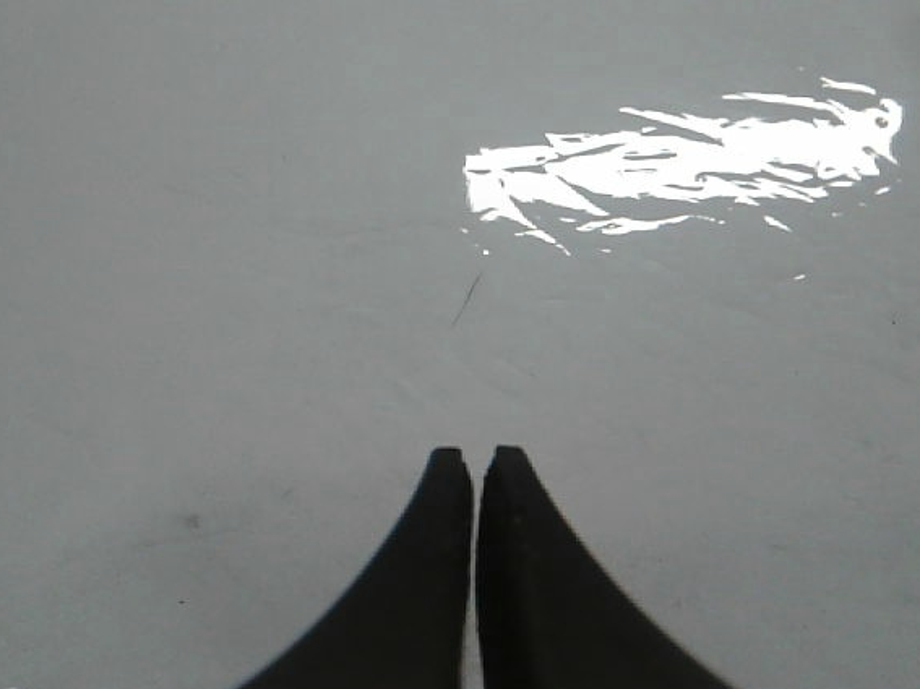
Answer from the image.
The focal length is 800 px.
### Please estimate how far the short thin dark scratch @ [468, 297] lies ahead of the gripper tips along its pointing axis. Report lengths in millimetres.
The short thin dark scratch @ [468, 297]: 104 mm.

